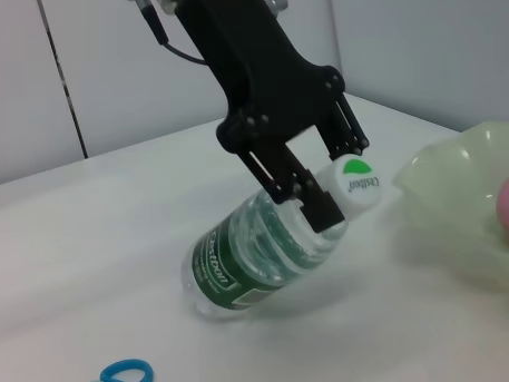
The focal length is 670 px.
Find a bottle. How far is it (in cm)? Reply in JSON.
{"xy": [263, 245], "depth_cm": 40.2}
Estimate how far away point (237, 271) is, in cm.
41.9
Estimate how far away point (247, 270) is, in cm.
41.4
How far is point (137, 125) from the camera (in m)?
0.90
